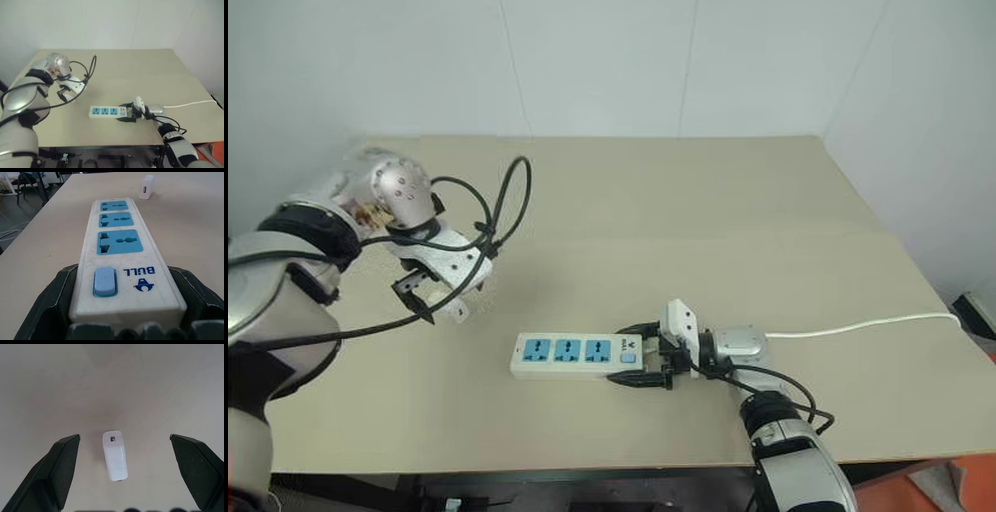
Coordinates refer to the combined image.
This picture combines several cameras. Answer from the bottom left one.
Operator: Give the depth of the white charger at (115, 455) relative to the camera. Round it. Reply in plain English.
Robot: The z-distance from the camera to the white charger at (115, 455) is 14 cm.
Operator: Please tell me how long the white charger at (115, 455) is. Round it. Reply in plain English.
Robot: The maximum extent of the white charger at (115, 455) is roughly 5 cm.
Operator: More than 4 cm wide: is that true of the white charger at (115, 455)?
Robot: Nope
